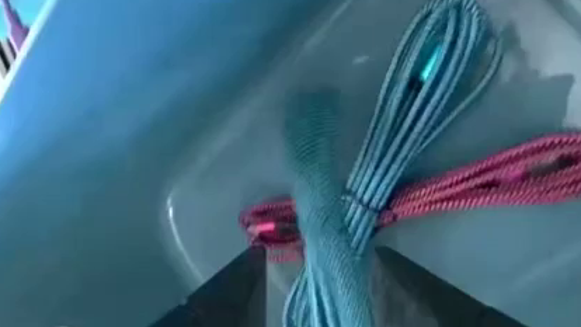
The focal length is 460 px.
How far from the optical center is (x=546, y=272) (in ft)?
0.594

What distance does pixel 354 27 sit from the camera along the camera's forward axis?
0.687 ft

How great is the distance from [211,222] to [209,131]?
53 mm

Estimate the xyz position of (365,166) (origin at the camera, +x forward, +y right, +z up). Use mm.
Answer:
(200, 33, -1)

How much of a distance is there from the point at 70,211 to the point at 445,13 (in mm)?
196

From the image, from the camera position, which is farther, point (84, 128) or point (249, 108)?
point (249, 108)

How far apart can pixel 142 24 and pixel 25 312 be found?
139 millimetres

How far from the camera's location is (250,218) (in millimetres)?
241

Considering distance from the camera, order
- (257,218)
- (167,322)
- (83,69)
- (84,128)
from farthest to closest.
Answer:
(257,218) > (84,128) > (83,69) > (167,322)

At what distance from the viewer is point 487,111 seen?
0.187 m

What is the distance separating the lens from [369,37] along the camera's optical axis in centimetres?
20.7

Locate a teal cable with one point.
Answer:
(341, 285)

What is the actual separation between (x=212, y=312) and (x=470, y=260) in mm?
158

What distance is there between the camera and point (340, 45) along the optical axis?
0.214 m

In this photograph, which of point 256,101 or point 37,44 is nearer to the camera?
point 37,44

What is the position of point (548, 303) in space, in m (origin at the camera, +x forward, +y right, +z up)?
(0.182, 0.106, -0.057)

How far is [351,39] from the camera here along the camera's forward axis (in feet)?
0.692

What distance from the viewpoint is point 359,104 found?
21.3 cm

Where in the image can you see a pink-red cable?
[497, 177]
